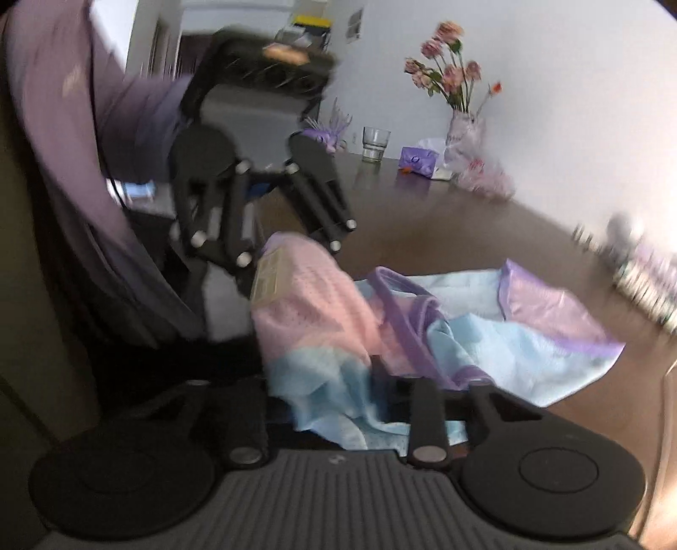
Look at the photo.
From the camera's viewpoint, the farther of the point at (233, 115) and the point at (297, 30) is the point at (297, 30).
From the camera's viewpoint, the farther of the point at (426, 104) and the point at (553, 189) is the point at (426, 104).
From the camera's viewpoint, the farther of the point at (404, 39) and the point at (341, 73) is the point at (341, 73).
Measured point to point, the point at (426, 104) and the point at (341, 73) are 4.4 ft apart.
